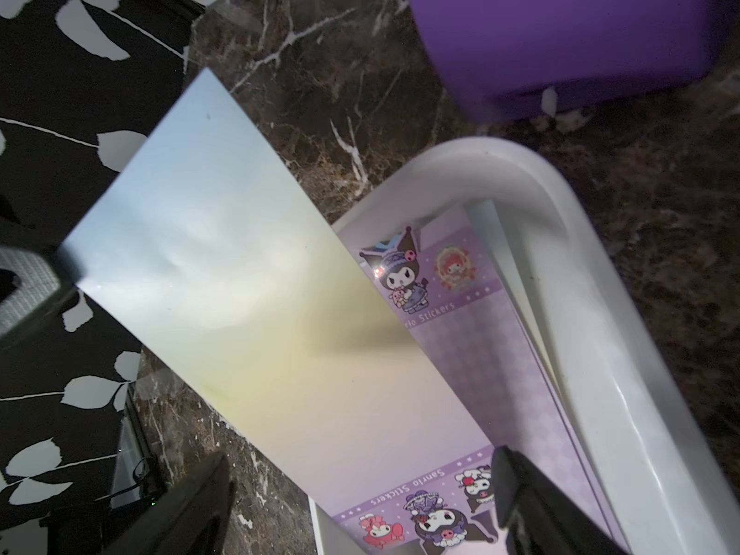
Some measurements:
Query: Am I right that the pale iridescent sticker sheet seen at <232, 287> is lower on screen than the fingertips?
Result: no
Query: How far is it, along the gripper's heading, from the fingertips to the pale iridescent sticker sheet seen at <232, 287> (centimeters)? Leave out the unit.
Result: 4.2
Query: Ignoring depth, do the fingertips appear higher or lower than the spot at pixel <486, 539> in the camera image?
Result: higher
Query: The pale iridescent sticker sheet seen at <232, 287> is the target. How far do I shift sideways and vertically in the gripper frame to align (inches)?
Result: left: 1.9, up: 1.3
